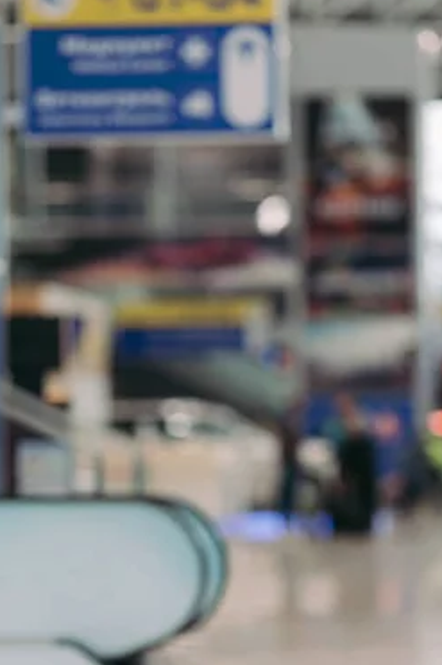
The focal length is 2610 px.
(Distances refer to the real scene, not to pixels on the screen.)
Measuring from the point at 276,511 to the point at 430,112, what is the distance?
1425 inches

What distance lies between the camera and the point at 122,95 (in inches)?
784

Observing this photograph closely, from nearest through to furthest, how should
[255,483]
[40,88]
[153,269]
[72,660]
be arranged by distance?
[72,660], [40,88], [255,483], [153,269]

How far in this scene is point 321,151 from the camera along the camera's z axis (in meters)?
37.7

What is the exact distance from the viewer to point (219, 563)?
478 inches

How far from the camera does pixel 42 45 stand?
20.1 metres

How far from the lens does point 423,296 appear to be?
39.0 m

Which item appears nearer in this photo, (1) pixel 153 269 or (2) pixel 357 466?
(2) pixel 357 466

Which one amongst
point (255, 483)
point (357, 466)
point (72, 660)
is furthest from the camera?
point (255, 483)

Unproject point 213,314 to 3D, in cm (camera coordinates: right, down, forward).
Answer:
(-11, -28, 4059)

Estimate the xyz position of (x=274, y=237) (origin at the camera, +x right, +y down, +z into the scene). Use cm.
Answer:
(85, -151, 4148)

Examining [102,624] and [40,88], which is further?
[40,88]

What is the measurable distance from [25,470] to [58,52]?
6725 millimetres

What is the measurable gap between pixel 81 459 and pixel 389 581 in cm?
651

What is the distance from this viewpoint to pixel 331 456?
29.2m

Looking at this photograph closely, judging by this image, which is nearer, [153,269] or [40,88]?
[40,88]

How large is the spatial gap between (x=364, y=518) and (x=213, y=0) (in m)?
8.62

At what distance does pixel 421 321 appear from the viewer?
38568 mm

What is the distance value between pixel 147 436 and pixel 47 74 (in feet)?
43.1

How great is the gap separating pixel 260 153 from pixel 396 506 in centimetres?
922

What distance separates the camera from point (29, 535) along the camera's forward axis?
12029mm

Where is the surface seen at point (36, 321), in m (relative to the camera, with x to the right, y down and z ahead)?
(-1.88, -0.11, 26.54)

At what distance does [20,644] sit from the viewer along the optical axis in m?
11.9
